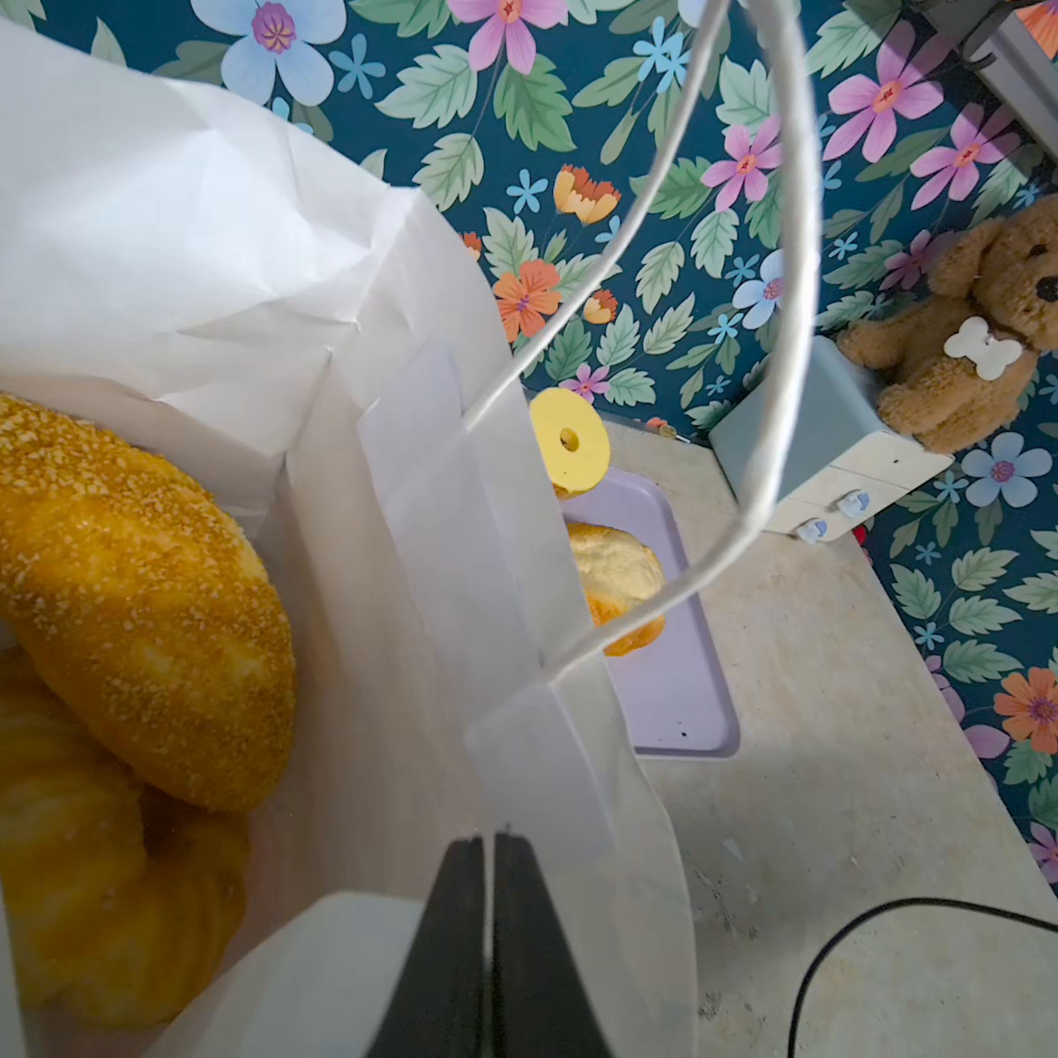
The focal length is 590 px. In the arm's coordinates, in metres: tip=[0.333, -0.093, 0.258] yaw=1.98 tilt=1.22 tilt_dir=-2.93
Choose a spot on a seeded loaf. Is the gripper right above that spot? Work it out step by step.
Seeded loaf: pixel (107, 595)
Where the gripper would land: (234, 995)
Offset right in the image ≈ -0.085 m
Offset up in the image ≈ 0.080 m
Image right, in the arm's axes = (cos(yaw), sin(yaw)) = (cos(1.98), sin(1.98)) = (-0.398, 0.917)
Image up, in the arm's axes = (-sin(yaw), cos(yaw)) = (-0.917, -0.398)
Move = offset right × image right + offset up × image up = -0.085 × (-0.398, 0.917) + 0.080 × (-0.917, -0.398) = (-0.040, -0.110) m
New position = tip + move = (0.333, -0.093) + (-0.040, -0.110) = (0.293, -0.203) m
Distance to move = √((-0.040)² + (-0.110)²) = 0.117 m
Lined up (within 0.02 m)? 0.117 ≥ 0.02, so no
